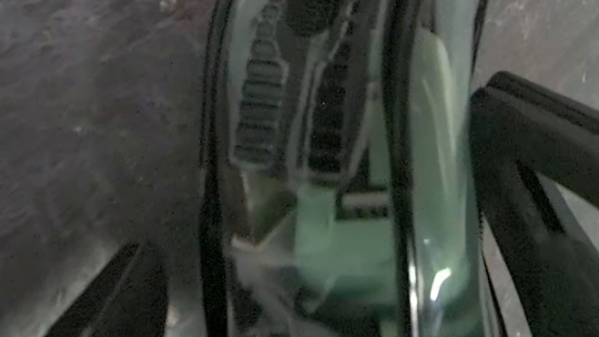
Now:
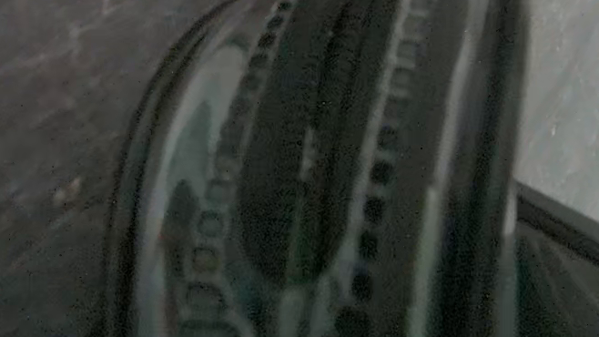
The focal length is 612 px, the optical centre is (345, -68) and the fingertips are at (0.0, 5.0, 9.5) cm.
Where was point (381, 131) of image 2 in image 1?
out of view
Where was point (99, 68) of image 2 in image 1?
out of view
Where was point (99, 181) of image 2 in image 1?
[190, 2]
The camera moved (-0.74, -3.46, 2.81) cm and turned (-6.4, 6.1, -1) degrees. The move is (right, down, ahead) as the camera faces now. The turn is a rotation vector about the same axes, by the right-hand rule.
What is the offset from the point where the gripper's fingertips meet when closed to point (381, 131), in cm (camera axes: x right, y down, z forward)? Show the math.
Same point in image 1: out of view, so can't triangulate
Depth by eye ≈ 7.4 cm
Right of the camera = (x - centre x) · depth / focal length = (381 - 345) · 7.4 / 612 = 0.4 cm
Down from the camera = (y - centre y) · depth / focal length = (131 - (-68)) · 7.4 / 612 = 2.4 cm
Offset = (right, down, depth) - fingertips = (0.4, 2.4, 7.4) - (0.0, 5.0, 9.5) = (0.4, -2.6, -2.1) cm
Is that point where the fingertips would close? no
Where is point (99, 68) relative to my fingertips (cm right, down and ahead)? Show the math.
Same point in image 1: out of view, so can't triangulate
Depth by eye ≈ 8.7 cm
Right of the camera = (x - centre x) · depth / focal length = (99 - 345) · 8.7 / 612 = -3.5 cm
Down from the camera = (y - centre y) · depth / focal length = (68 - (-68)) · 8.7 / 612 = 1.9 cm
Offset = (right, down, depth) - fingertips = (-3.5, 1.9, 8.7) - (0.0, 5.0, 9.5) = (-3.5, -3.1, -0.8) cm
Is that point where the fingertips would close? no
